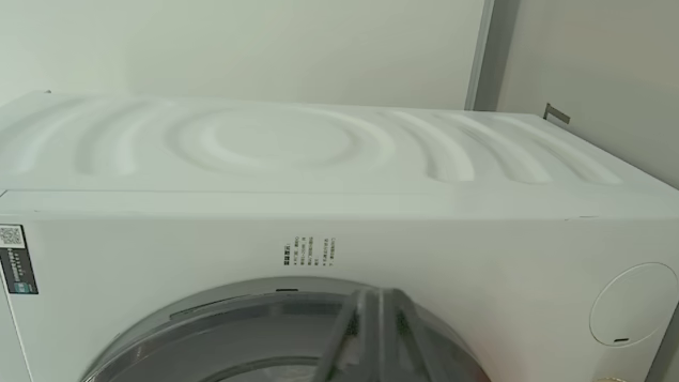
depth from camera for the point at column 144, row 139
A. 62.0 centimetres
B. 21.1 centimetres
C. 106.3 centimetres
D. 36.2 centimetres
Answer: A.
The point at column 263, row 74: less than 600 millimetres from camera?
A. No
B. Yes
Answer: A.
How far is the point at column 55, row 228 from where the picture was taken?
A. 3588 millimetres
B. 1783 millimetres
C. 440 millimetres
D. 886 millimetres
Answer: C.
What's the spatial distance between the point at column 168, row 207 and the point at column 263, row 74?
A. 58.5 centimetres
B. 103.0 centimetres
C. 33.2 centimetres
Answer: A.
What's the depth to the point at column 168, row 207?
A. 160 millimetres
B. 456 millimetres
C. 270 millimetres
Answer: B.
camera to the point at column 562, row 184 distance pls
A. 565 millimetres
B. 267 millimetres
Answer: A.
